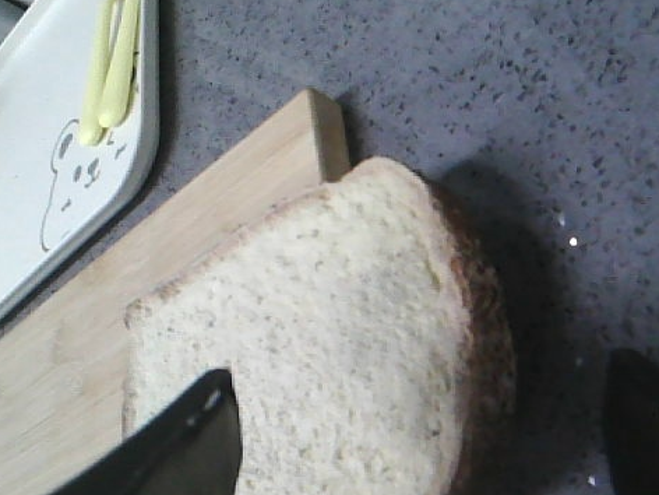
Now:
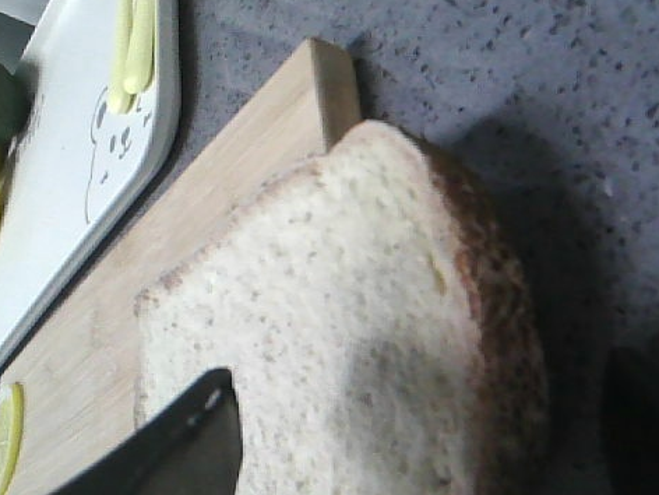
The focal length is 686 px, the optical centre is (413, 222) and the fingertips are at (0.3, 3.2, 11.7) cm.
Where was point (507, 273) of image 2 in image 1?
[487, 276]
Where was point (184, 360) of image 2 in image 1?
[182, 358]
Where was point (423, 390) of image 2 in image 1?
[420, 364]
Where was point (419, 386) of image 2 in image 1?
[416, 361]
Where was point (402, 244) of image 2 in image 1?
[404, 252]
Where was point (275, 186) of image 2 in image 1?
[284, 208]
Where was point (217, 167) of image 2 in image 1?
[205, 196]
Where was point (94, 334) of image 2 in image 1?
[56, 351]
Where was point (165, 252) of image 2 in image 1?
[145, 271]
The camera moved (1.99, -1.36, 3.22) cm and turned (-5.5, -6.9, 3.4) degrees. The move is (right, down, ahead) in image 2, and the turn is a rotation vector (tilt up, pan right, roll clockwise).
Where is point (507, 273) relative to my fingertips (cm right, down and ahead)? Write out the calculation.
In image 1: (487, 276)
Lens distortion: small
Without the rotation = (487, 276) rotated by (5.5, 6.9, -3.4) degrees = (573, 203)
Shift in y = 203 - 273 = -70 px
Pixels from centre = 203 - 222 = -19 px
Depth = (focal length × move down - pixels from centre × move ahead) / shift = (686 × (-1.36) - (-19) × 3.22) / (-70) = (-932.96 - (-61.18)) / (-70) = -871.78 / (-70) = 12.5 cm
Right of the camera = (x - centre x) × depth / focal length = (507 - 413) × 12.5 / 686 = 1.7 cm
Down from the camera = (y - centre y) × depth / focal length = (273 - 222) × 12.5 / 686 = 0.9 cm
Offset = (right, down, depth) - fingertips = (1.7, 0.9, 12.5) - (0.3, 3.2, 11.7) = (1.4, -2.3, 0.8) cm
Between the fingers? no
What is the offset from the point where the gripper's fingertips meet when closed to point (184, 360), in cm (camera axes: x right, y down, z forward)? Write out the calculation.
In image 1: (182, 358)
Lens distortion: small
Without the rotation = (182, 358) rotated by (5.5, 6.9, -3.4) degrees = (280, 298)
Shift in x = 280 - 184 = 96 px
Pixels from centre = 280 - 413 = -133 px
Depth = (focal length × move right - pixels from centre × move ahead) / shift = (686 × 1.99 - (-133) × 3.22) / 96 = (1365.14 - (-428.26)) / 96 = 1793.4 / 96 = 18.7 cm
Right of the camera = (x - centre x) × depth / focal length = (184 - 413) × 18.7 / 686 = -6.2 cm
Down from the camera = (y - centre y) × depth / focal length = (360 - 222) × 18.7 / 686 = 3.8 cm
Offset = (right, down, depth) - fingertips = (-6.2, 3.8, 18.7) - (0.3, 3.2, 11.7) = (-6.5, 0.6, 7.0) cm
Between the fingers? no
